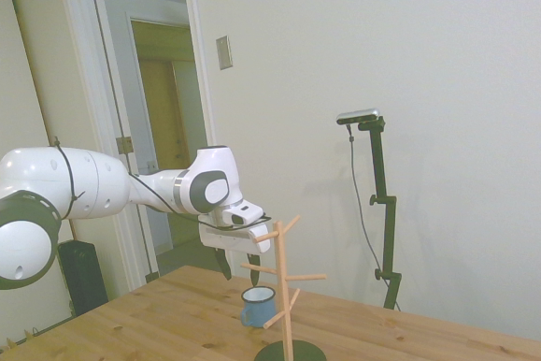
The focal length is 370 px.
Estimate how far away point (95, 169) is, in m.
0.55
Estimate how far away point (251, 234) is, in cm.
82.8
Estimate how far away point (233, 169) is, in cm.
81.6
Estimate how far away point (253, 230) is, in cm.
81.5
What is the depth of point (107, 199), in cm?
56.3
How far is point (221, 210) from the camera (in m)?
0.83
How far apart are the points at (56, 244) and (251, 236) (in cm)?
44.8
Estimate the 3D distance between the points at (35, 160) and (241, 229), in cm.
45.4
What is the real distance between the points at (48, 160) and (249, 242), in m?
0.46
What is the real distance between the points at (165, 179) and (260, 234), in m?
0.24
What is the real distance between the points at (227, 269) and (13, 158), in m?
0.58
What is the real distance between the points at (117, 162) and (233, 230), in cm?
35.1
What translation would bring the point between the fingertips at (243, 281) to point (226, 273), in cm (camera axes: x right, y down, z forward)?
-4.4, -1.7, 1.2
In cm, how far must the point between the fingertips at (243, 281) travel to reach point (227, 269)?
5.1
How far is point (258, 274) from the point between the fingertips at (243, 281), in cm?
5.7
